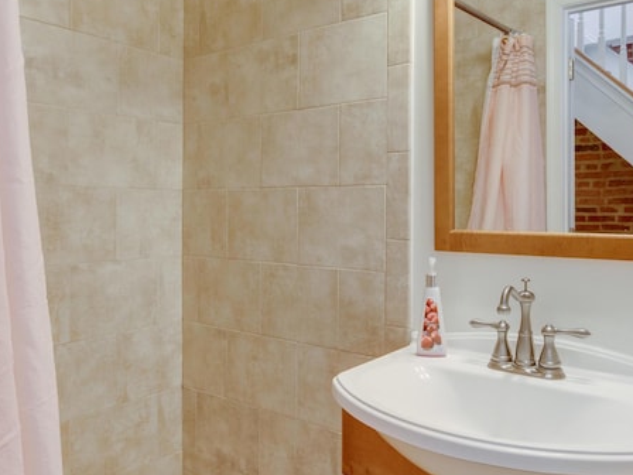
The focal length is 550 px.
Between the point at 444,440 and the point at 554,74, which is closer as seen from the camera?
the point at 444,440

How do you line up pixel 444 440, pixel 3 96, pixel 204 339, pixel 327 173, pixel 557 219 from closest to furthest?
pixel 3 96, pixel 444 440, pixel 557 219, pixel 327 173, pixel 204 339

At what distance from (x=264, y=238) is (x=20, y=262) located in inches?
43.3

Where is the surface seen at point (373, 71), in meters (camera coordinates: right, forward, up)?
(0.16, 1.51, 0.46)

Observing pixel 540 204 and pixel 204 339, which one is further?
pixel 204 339

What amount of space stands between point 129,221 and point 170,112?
0.42 metres

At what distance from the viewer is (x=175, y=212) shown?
206cm

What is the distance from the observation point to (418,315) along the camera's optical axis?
1.46m

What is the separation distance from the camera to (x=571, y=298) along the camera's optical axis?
3.97 ft

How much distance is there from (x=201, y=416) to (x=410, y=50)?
144 cm

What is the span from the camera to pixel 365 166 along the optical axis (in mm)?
1537

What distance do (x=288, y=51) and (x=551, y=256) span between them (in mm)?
1003

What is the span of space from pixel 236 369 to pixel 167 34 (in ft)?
3.95

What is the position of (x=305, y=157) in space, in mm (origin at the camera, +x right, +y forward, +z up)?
(-30, 1676, 243)

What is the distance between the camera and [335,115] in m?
1.60

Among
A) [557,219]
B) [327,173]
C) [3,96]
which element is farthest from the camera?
[327,173]

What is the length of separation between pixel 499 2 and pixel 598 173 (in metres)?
0.48

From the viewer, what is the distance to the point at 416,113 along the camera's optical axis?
1.44 metres

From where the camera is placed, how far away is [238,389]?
75.2 inches

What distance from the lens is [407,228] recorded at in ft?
4.79

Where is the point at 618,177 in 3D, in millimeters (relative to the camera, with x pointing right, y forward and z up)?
(643, 1134, 127)

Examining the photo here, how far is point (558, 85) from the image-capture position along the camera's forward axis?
1214mm

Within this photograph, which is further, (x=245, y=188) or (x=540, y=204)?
(x=245, y=188)
